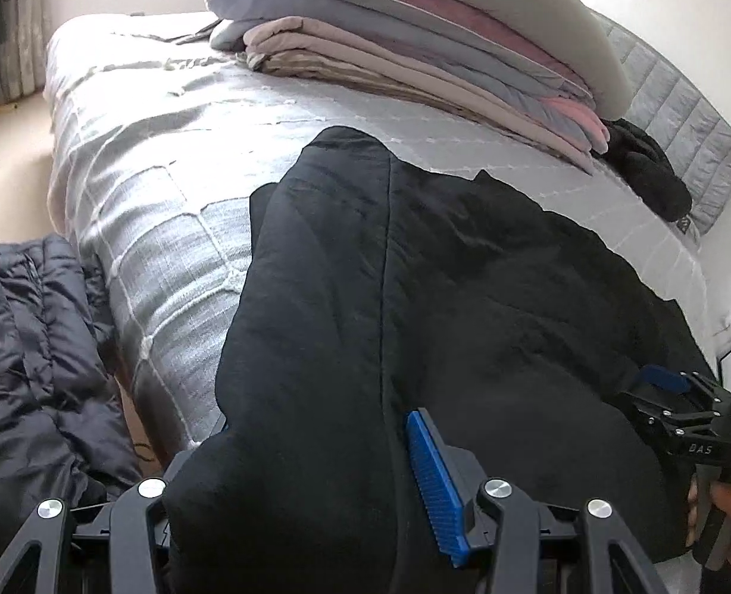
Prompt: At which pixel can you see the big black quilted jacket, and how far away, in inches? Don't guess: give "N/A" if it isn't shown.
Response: (473, 305), 9.1 inches

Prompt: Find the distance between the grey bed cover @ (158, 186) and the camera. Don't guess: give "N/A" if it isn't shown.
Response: 9.3 inches

